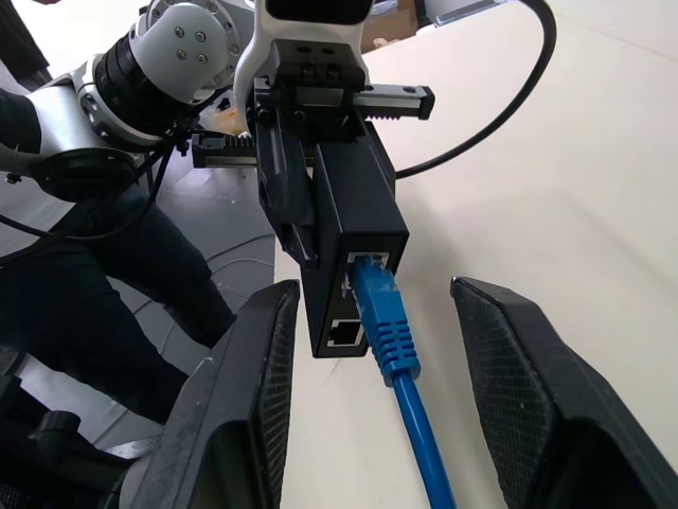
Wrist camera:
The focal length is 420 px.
What is the depth value of point (45, 287)?
Answer: Depth: 56.2cm.
What is the depth value of point (135, 55)?
Answer: Depth: 21.8cm.
What is the depth value of point (285, 320)?
Answer: Depth: 8.1cm.
What is the depth value of point (264, 94)?
Answer: Depth: 15.1cm.
What is the depth value of point (525, 448)?
Answer: Depth: 6.4cm.
